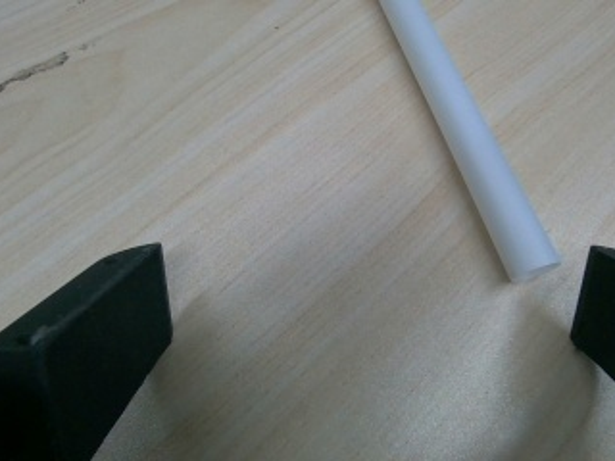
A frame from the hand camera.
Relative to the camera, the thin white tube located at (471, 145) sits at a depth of 111 mm.
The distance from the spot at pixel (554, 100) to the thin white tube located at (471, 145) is 42 mm.
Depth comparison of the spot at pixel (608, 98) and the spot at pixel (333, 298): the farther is the spot at pixel (608, 98).
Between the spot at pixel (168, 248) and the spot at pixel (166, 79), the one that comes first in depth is the spot at pixel (168, 248).
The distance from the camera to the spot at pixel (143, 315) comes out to 77 mm.
